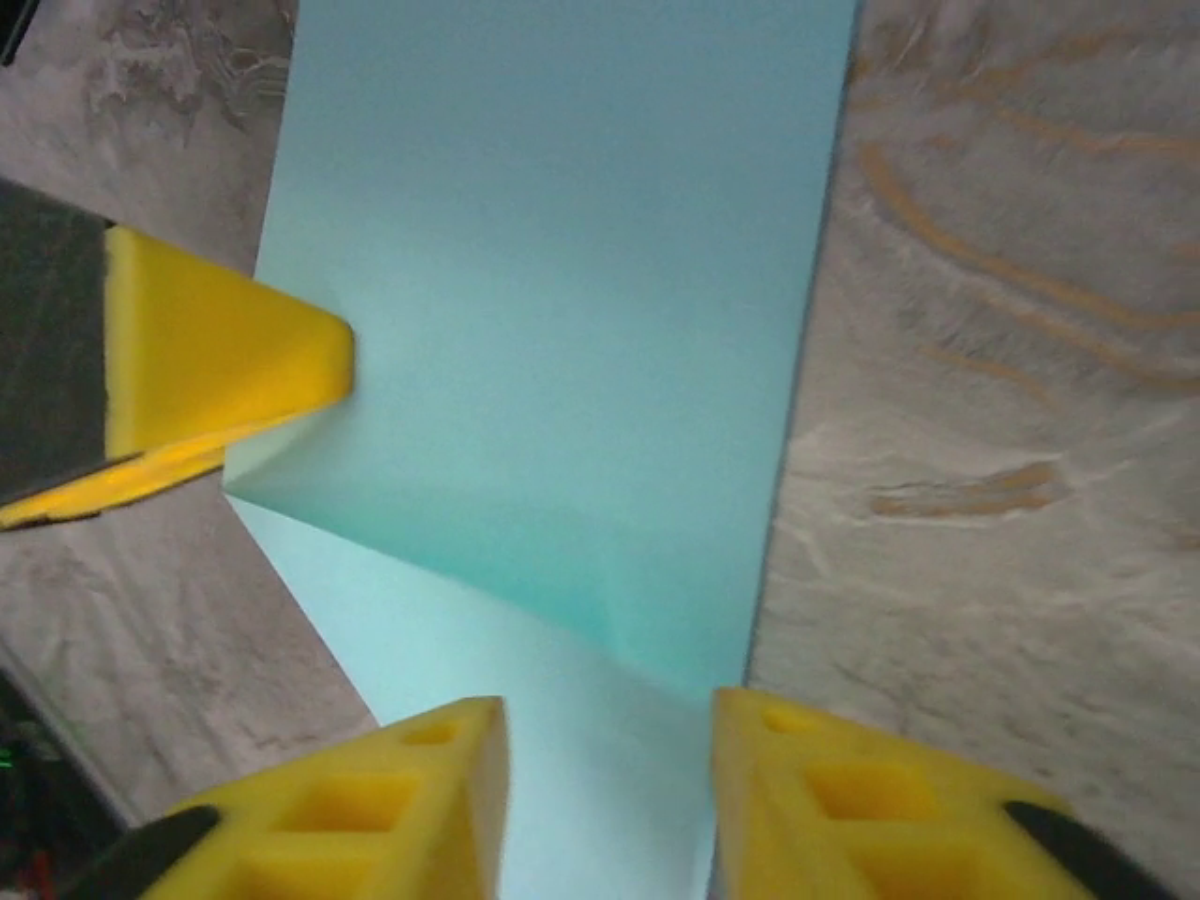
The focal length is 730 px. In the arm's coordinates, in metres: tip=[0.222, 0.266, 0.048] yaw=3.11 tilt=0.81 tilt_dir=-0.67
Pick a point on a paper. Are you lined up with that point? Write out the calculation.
Paper: pixel (552, 205)
Going straight down, the gripper lands at: (736, 669)
Error right in the picture ≈ -0.032 m
Error up in the picture ≈ 0.080 m
Picture right, in the arm's axes = (cos(yaw), sin(yaw)) = (cos(3.11), sin(3.11)) = (-1.000, 0.032)
Picture up, in the arm's axes = (-sin(yaw), cos(yaw)) = (-0.032, -1.000)
Move = error right × picture right + error up × picture up = -0.032 × (-1.000, 0.032) + 0.080 × (-0.032, -1.000) = (0.029, -0.081) m
Target = tip + move = (0.222, 0.266) + (0.029, -0.081) = (0.251, 0.185) m
Distance to move = √(0.029² + (-0.081)²) = 0.086 m
Lined up (within 0.02 m)? 0.086 ≥ 0.02, so no
